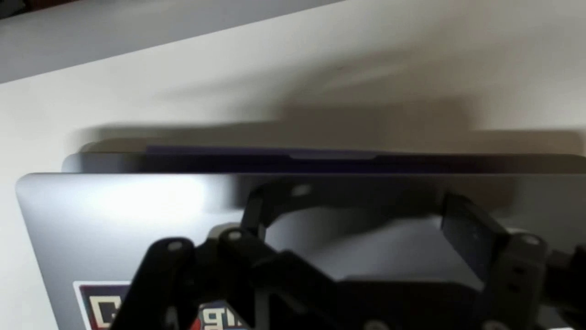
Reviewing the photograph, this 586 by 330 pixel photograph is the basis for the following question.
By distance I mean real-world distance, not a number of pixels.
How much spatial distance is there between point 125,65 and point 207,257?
0.13 m

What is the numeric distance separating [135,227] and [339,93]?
127mm

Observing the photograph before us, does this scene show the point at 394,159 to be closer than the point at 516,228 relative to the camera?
No

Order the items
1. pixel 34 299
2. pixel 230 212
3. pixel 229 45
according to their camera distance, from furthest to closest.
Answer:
pixel 34 299 > pixel 229 45 > pixel 230 212

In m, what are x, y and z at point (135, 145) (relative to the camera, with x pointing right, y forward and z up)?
(-0.092, 0.194, 0.013)

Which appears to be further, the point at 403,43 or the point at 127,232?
the point at 403,43

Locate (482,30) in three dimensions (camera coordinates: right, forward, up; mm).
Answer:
(103, 185, 75)

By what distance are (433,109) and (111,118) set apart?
0.603ft

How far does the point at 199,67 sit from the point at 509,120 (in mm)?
180

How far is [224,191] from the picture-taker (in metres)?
0.16

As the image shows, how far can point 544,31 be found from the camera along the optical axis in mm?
186

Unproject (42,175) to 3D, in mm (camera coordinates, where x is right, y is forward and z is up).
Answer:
(-116, 154, -4)

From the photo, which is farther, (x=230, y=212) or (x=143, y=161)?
(x=143, y=161)

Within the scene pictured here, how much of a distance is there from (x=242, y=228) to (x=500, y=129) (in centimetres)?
16.5

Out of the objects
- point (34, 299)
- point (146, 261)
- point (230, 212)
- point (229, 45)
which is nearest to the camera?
point (146, 261)

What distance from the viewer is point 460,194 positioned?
6.23 inches

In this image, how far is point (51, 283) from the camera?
171mm

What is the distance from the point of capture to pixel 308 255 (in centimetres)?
16.7

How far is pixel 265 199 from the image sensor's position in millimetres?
150

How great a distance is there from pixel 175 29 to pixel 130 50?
0.03 meters

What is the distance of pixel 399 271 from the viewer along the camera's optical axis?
17.1 cm

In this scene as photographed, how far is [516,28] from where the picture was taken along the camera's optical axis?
0.607 ft

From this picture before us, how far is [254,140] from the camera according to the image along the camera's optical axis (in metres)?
0.20
